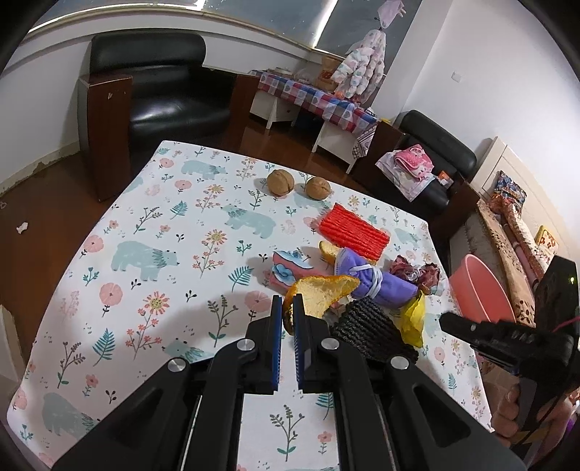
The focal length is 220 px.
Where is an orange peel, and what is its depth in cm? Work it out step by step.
Pixel: (319, 290)
Edges: (300, 278), (327, 310)
Apparent size = √((327 − 300)² + (310 − 278)²) = 42 px
Physical size ≈ 2.9 cm
Depth = focal length × physical size ÷ apparent size = 220 × 2.9 ÷ 42 = 15.2 cm
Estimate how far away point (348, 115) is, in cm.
142.5
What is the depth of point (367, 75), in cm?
142.0
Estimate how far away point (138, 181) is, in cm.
22.6
